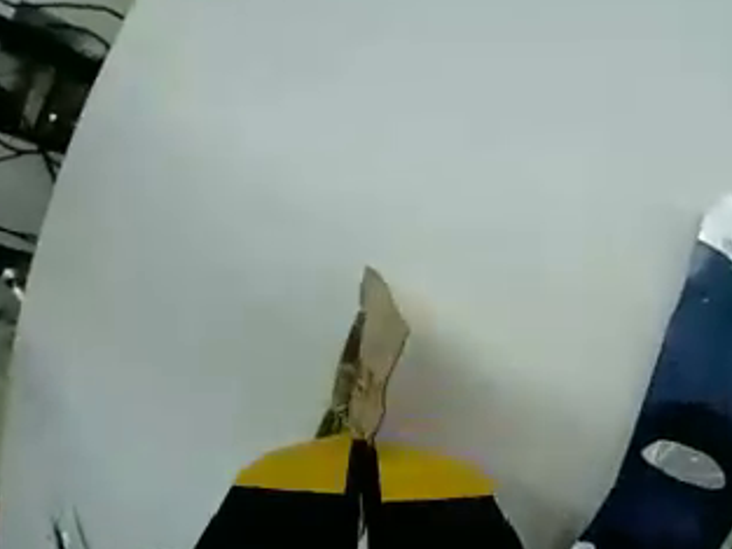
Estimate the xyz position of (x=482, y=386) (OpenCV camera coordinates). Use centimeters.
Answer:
(3.3, 3.3, 13.7)

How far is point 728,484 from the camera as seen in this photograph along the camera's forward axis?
91mm

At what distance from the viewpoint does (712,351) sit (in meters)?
0.101

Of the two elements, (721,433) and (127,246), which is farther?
(127,246)

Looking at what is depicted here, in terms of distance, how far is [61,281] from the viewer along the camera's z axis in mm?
280

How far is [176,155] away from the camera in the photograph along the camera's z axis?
0.759 feet

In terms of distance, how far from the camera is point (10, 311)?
1.929m

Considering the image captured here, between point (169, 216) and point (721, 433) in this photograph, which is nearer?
point (721, 433)

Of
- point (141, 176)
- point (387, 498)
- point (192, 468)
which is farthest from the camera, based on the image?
point (141, 176)

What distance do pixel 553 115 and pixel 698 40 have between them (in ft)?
0.180

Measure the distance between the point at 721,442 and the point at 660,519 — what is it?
0.025 m

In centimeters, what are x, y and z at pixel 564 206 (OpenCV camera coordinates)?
(5.7, -1.8, 13.2)

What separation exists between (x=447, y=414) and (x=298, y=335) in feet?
0.200

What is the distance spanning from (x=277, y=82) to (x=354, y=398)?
14.4 cm

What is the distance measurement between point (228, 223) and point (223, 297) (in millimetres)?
32

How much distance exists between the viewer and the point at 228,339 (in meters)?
0.191

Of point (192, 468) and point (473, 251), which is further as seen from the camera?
point (192, 468)

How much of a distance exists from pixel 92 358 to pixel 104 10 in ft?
5.200

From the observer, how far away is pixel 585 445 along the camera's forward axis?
119 millimetres

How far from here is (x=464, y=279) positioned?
145 mm

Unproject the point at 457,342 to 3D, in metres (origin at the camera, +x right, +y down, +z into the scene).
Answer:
(0.027, 0.020, 0.143)

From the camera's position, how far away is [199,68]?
236mm

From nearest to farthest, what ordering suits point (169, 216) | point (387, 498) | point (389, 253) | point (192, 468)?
point (387, 498) < point (389, 253) < point (192, 468) < point (169, 216)
